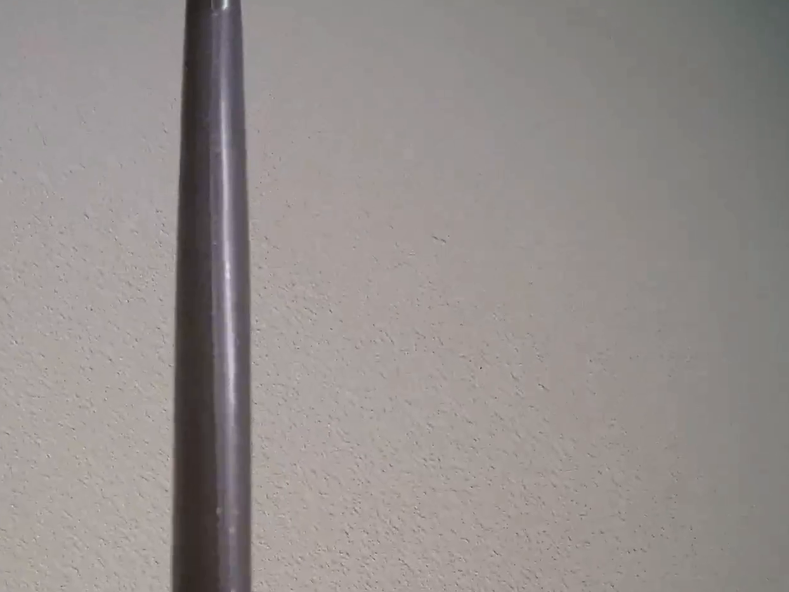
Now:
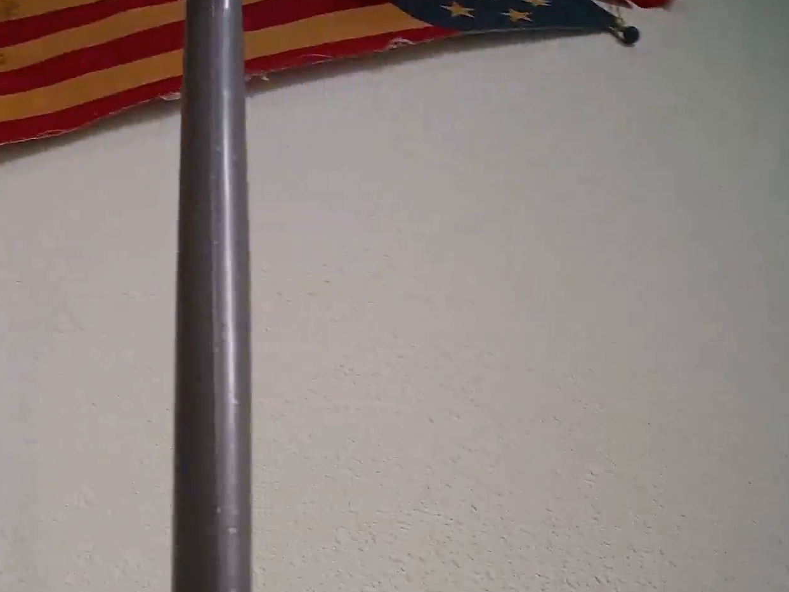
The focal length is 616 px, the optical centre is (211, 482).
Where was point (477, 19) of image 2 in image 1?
out of view
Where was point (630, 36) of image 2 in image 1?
out of view
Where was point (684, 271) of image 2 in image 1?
[297, 0]
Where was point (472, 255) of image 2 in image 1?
out of view
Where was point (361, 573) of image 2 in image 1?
out of view
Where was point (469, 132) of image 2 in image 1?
out of view
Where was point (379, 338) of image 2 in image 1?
out of view
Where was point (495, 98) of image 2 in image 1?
out of view
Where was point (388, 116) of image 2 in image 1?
out of view
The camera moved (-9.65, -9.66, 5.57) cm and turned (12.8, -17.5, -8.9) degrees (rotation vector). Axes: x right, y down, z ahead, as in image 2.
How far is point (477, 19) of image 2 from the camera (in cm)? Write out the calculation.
Match in image 1: out of view, so can't triangulate
Estimated depth ≈ 55.9 cm
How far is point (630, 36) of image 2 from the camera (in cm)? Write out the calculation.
Match in image 1: out of view, so can't triangulate
Estimated depth ≈ 55.5 cm
